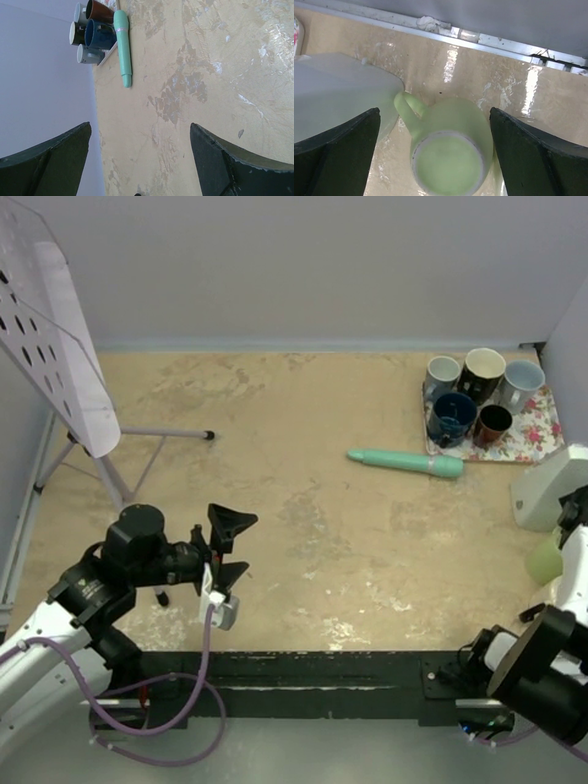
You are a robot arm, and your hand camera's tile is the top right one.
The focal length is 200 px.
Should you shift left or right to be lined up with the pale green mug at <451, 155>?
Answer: right
